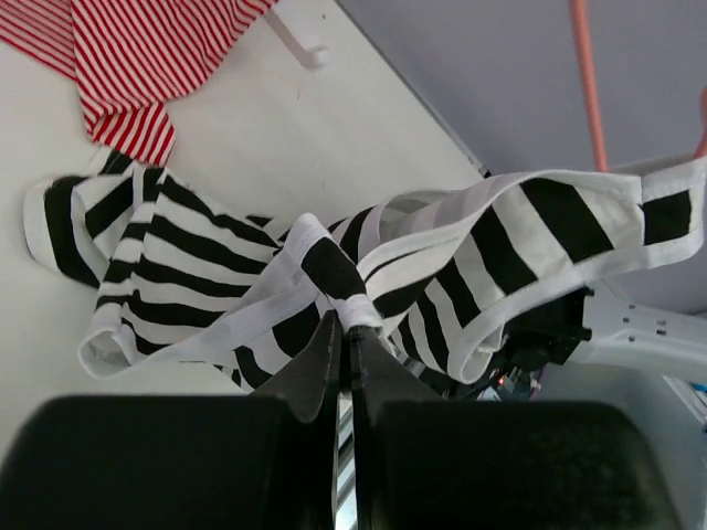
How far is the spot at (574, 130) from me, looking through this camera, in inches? Approximately 24.1 in
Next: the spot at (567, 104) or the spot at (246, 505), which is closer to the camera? The spot at (246, 505)
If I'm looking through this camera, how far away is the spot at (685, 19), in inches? Approximately 18.7 in
